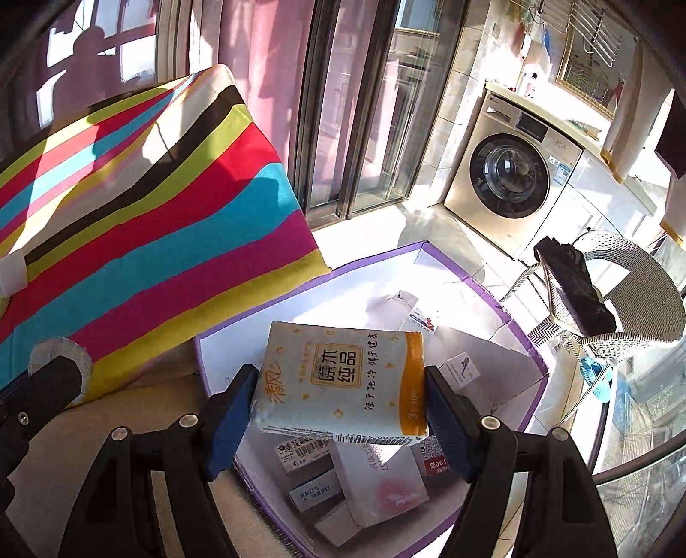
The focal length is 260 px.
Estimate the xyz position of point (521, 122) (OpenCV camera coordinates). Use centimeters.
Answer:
(93.0, -88.7, 87.6)

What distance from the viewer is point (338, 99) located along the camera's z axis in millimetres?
826

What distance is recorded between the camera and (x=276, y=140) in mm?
885

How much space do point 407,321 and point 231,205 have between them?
0.253 m

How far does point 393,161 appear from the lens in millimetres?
1276

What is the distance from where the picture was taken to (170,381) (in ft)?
0.564

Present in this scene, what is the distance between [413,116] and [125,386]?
1471 mm

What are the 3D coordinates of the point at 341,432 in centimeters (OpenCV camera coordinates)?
(0.1, 5.1, 9.0)

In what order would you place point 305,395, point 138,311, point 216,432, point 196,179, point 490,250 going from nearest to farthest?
point 216,432 → point 305,395 → point 138,311 → point 196,179 → point 490,250

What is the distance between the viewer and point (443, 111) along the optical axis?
1051 mm

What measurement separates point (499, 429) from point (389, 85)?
51.14 inches

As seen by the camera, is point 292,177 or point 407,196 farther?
point 407,196

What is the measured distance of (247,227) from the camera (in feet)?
0.778

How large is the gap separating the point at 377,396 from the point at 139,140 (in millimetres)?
488

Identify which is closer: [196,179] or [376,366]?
[376,366]

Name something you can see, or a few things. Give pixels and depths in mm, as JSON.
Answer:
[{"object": "purple-edged box", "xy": [485, 296], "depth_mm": 298}, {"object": "tissue pack", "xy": [343, 382], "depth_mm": 102}]

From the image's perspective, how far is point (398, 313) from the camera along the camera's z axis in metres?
0.392

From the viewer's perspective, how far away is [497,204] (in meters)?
1.225
